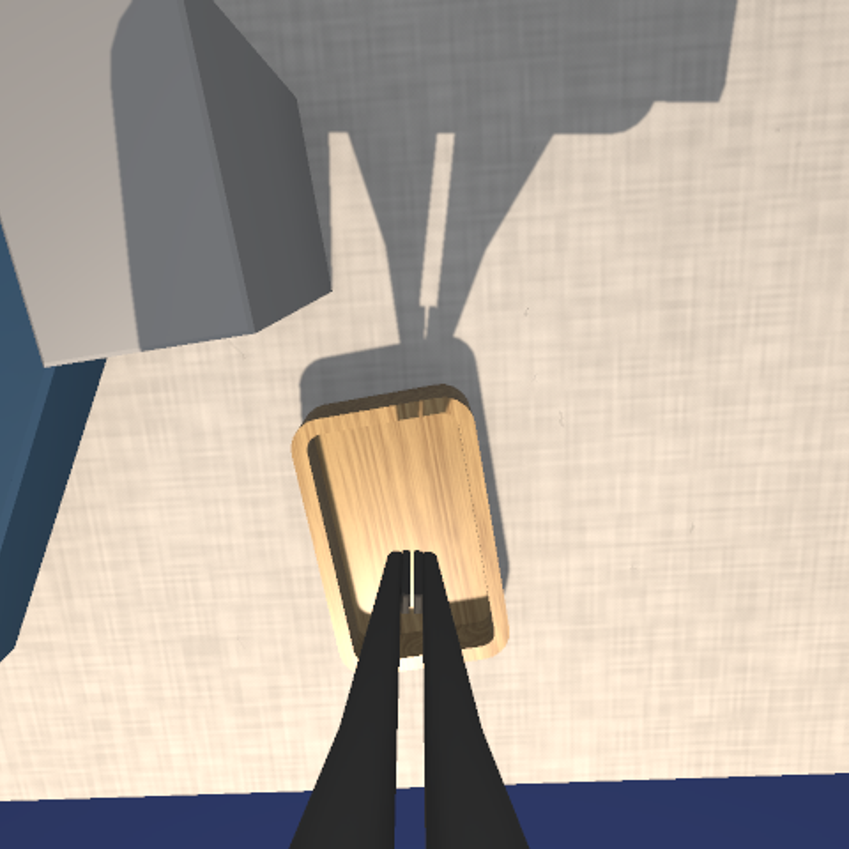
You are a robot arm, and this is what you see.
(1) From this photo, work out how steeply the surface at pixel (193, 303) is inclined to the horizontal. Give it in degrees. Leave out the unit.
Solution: 0
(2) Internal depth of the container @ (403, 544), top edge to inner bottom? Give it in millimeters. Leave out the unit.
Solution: 14
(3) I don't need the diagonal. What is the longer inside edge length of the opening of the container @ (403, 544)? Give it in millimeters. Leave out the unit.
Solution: 78
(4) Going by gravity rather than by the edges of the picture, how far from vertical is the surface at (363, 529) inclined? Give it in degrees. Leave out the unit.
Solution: 90
